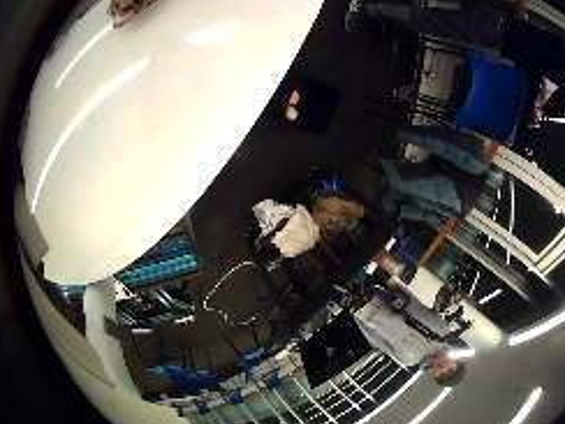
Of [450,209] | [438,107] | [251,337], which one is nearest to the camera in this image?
[450,209]

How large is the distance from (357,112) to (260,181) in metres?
0.964

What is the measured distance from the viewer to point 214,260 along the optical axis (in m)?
1.403

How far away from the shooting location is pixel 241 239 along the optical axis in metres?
1.410

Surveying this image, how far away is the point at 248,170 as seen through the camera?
3.612ft

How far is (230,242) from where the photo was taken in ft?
4.494

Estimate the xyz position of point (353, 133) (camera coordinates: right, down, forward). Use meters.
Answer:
(0.576, -0.670, 1.293)

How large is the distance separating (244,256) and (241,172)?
2.507 ft

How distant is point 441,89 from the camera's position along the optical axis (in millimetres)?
1142

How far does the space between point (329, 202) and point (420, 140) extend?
0.722m

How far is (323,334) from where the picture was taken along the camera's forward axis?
0.845 m

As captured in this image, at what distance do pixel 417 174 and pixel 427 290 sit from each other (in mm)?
2546

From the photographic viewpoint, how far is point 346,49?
840mm

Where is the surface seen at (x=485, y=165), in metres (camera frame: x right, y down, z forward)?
(1.125, -0.240, 0.520)

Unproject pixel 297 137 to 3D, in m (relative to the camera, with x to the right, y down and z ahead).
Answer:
(0.086, -0.498, 1.116)

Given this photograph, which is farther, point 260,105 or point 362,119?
point 362,119

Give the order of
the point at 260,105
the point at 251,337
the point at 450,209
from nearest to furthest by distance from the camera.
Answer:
the point at 260,105 < the point at 450,209 < the point at 251,337

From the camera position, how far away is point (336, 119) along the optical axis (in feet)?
3.797

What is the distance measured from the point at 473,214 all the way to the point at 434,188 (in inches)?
71.75

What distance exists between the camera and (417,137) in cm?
81.5

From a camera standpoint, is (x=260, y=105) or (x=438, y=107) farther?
(x=438, y=107)

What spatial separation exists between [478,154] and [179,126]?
50.63 inches

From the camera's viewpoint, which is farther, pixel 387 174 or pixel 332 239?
pixel 332 239
